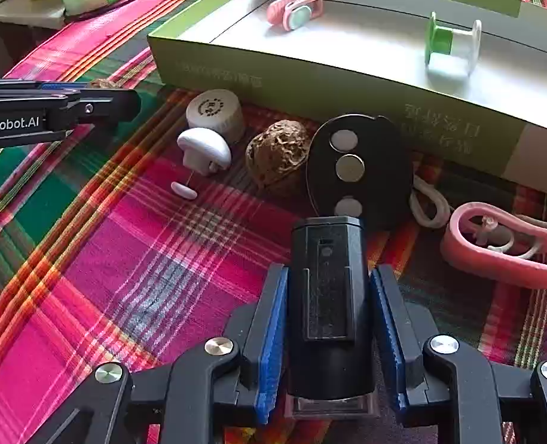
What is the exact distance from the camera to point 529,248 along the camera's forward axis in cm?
11.1

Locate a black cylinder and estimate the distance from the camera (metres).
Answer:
[326, 291], 0.109 metres

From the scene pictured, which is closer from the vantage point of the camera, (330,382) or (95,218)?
(330,382)

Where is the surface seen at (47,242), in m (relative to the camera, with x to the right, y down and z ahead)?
(-0.116, 0.013, 0.163)

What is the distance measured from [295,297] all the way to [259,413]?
0.151 feet

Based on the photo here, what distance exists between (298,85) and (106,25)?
27.0 cm

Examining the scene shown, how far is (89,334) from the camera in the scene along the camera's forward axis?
133mm

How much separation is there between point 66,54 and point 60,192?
0.20 m

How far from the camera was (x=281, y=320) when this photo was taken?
0.337ft

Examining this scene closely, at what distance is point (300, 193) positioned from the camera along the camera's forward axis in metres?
0.15

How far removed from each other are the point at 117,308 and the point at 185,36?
0.17 meters

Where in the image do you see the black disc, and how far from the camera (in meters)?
(358,165), 0.132 meters

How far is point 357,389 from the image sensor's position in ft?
0.32

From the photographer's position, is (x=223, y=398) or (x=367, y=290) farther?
(x=367, y=290)

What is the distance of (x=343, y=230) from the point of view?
11.9 cm

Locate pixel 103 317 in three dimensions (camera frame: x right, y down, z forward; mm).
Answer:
(-71, 40, 137)

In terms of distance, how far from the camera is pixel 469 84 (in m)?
0.18

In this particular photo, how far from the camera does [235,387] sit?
0.07 meters
